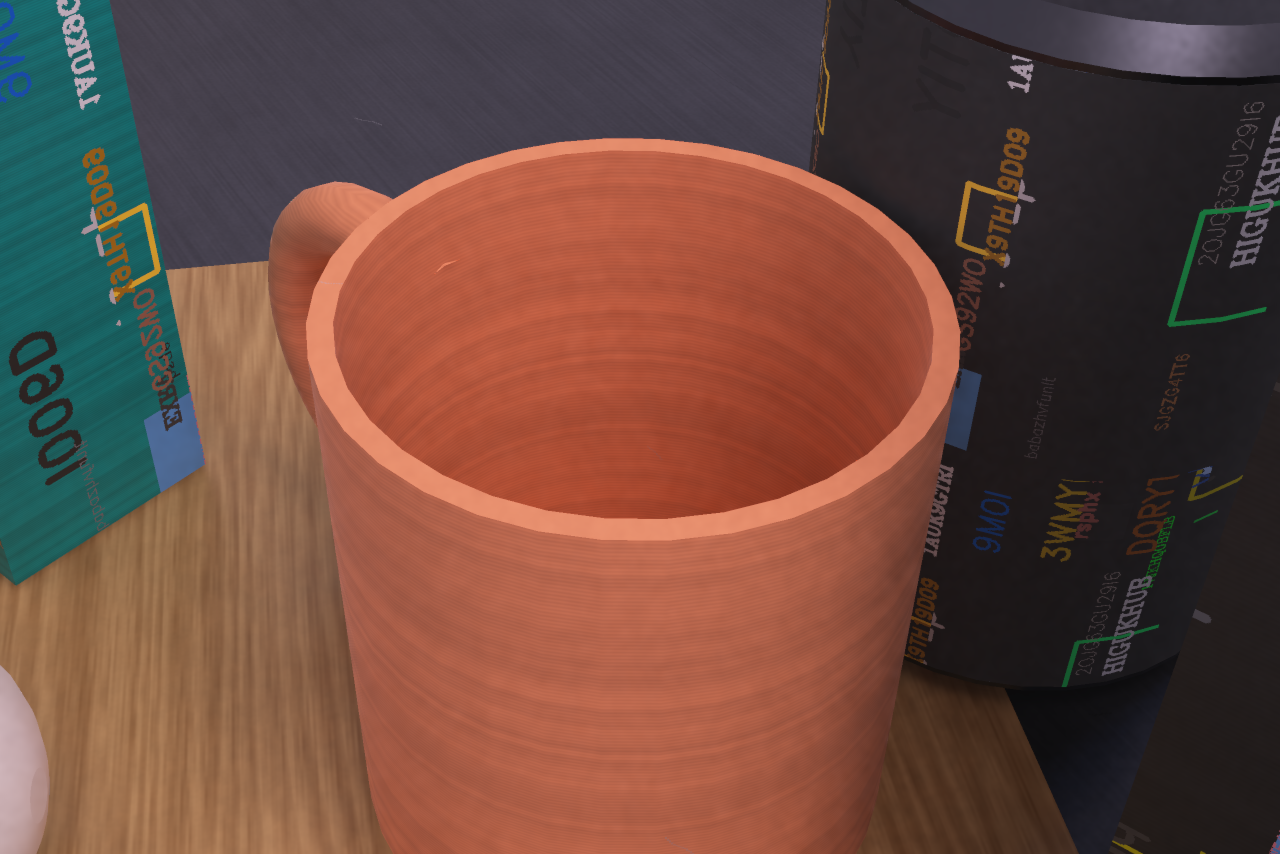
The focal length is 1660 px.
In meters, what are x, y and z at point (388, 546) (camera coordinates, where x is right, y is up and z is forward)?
(-0.027, -0.013, 0.177)

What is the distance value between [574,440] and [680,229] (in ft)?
0.133

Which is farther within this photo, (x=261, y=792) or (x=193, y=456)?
(x=193, y=456)

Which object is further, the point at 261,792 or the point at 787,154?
the point at 787,154

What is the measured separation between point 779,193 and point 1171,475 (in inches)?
2.51

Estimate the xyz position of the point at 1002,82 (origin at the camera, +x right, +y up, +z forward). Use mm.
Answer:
(41, 38, 185)

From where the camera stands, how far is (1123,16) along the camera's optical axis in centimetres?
17.9

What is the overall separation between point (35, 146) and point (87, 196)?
0.49 inches

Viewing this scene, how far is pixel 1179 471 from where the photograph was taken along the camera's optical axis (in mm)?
218

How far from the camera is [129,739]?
0.240m

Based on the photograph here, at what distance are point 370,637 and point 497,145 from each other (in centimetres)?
19.0

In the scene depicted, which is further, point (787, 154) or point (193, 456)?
point (787, 154)

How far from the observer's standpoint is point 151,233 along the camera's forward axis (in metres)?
0.251

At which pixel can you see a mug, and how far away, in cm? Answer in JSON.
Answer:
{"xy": [620, 403], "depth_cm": 24.3}

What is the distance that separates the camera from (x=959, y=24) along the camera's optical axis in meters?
0.185

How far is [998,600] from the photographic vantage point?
0.767ft

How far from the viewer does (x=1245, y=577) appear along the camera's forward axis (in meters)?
0.139

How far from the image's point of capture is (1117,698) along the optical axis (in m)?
0.250
